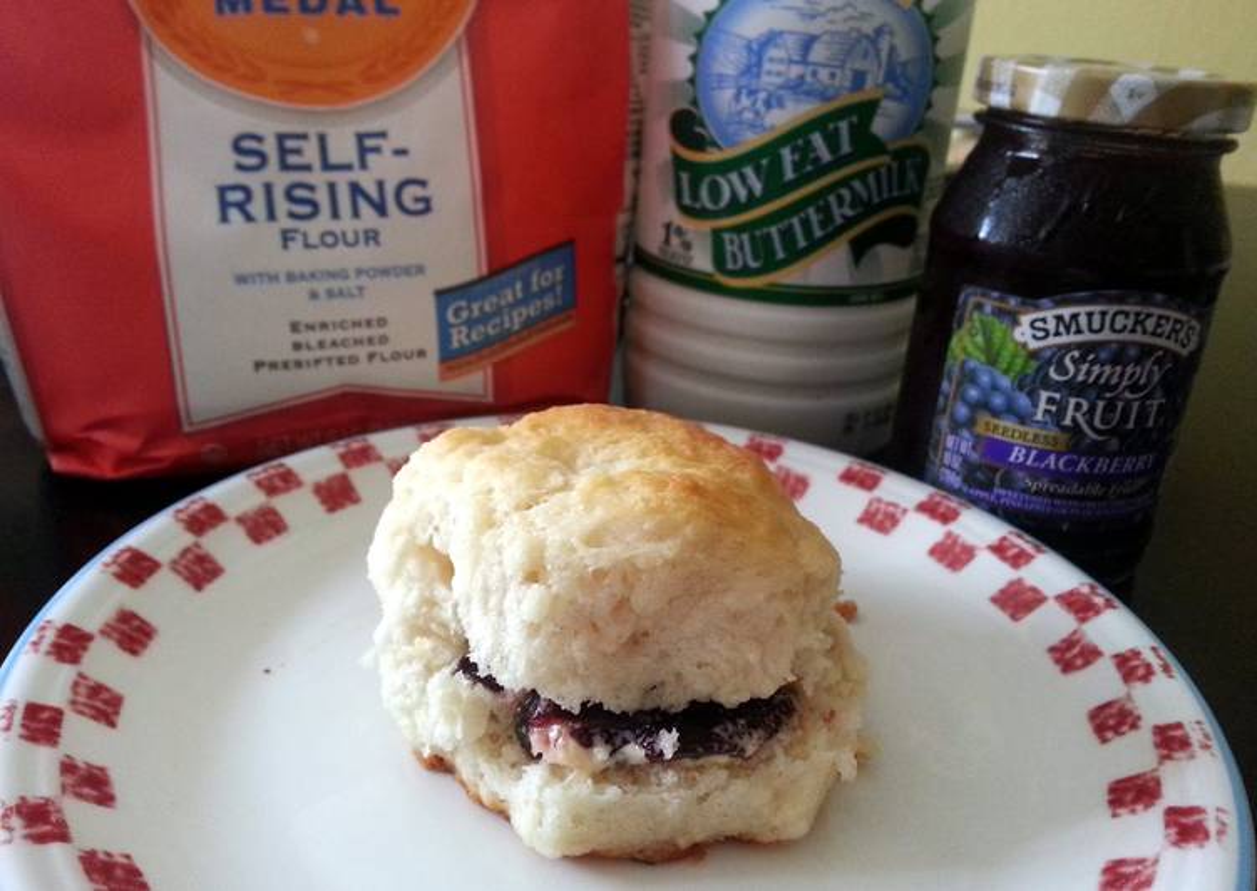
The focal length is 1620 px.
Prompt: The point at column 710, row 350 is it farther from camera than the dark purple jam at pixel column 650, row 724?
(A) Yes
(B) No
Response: A

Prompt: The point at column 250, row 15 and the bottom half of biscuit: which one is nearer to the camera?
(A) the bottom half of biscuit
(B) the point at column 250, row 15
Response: A

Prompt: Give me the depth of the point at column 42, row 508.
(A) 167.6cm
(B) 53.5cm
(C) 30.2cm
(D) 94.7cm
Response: C

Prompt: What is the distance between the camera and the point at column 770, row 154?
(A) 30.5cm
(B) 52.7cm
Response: A

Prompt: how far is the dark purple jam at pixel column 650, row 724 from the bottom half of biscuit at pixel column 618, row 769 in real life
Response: 0.8cm

